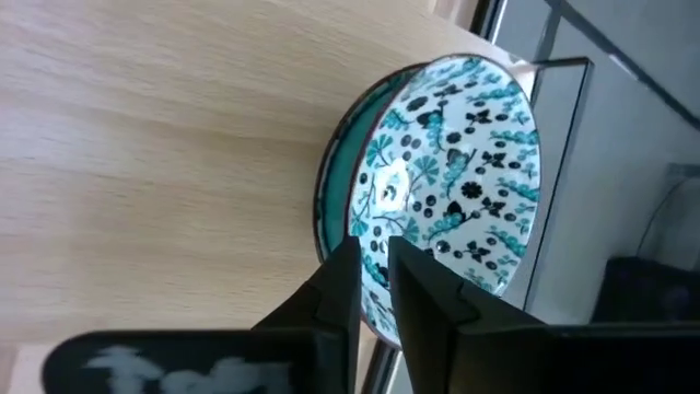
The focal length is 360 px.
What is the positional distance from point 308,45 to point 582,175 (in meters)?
1.65

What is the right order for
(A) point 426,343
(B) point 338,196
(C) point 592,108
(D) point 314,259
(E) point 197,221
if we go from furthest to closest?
(C) point 592,108 > (D) point 314,259 > (E) point 197,221 > (B) point 338,196 > (A) point 426,343

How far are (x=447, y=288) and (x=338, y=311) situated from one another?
2.4 centimetres

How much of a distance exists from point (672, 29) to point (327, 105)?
214.1cm

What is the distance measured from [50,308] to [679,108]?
2405 millimetres

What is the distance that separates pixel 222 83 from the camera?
159mm

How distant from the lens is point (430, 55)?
0.20 m

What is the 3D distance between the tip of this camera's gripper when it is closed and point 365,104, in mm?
53

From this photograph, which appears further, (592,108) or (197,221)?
(592,108)

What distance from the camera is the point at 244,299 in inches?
7.05

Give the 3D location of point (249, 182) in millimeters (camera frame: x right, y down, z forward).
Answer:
(-47, -7, 172)

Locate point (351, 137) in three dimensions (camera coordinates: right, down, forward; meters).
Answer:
(0.001, -0.020, 0.120)

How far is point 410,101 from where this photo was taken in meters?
0.15

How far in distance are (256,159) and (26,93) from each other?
88 millimetres

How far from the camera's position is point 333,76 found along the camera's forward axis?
0.595 ft

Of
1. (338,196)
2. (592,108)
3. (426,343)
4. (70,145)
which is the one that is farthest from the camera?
(592,108)

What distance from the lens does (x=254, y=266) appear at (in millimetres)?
179

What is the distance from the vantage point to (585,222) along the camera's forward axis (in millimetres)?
1556

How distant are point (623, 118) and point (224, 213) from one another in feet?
6.23

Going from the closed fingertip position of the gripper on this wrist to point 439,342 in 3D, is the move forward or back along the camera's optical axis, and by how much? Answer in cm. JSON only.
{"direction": "back", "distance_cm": 4.1}

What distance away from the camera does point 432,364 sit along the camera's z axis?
0.237 feet

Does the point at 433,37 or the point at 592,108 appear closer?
the point at 433,37

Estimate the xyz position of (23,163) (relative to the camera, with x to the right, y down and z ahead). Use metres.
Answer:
(-0.123, -0.012, 0.133)

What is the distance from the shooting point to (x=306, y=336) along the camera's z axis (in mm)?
36

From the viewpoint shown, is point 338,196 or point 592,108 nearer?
point 338,196

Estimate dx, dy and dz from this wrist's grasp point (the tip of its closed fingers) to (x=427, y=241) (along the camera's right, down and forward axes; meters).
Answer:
(0.030, 0.005, 0.076)

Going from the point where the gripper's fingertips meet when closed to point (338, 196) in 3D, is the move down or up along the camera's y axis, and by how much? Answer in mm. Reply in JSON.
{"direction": "up", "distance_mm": 19}
